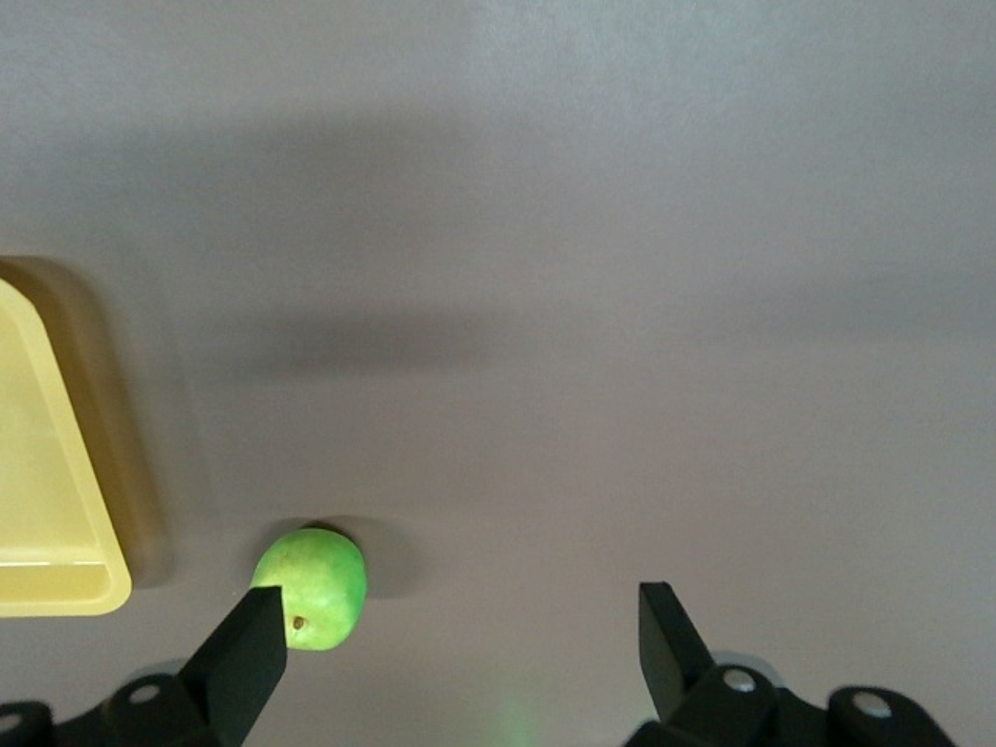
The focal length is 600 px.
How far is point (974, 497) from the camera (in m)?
0.44
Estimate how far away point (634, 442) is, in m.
0.41
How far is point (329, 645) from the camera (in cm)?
40.6
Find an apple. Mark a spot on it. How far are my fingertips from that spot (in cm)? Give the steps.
Where the fingertips would meet: pixel (462, 595), depth ≈ 16.4 cm
Apple: pixel (313, 587), depth ≈ 38.9 cm
Ahead = object depth − fingertip depth = 38.9 − 16.4 = 22.5 cm
Right of the fingertips ≈ -11.1 cm
Down from the fingertips ≈ 7.7 cm
Straight-line distance = √(ahead² + right² + down²) = √(22.5² + (-11.1)² + 7.7²) = 26.2 cm
